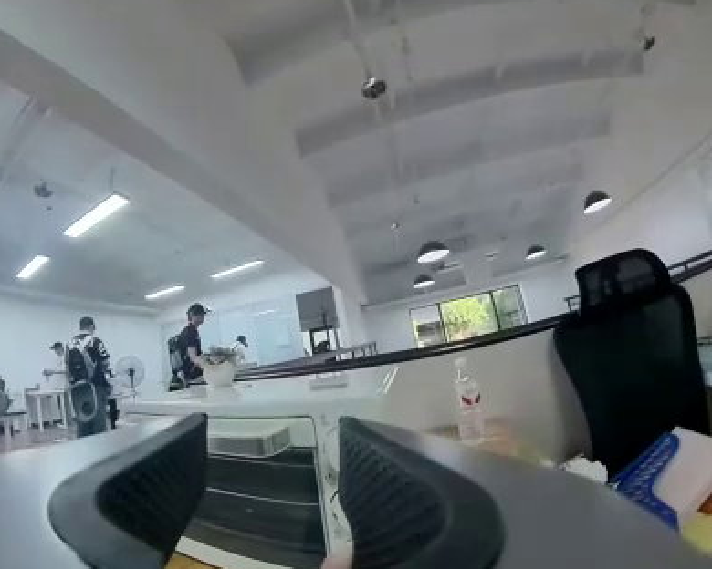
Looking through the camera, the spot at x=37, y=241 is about 2.70 metres away.
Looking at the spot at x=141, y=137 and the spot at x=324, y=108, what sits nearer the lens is the spot at x=141, y=137.
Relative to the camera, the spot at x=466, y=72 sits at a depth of 2.84 metres.
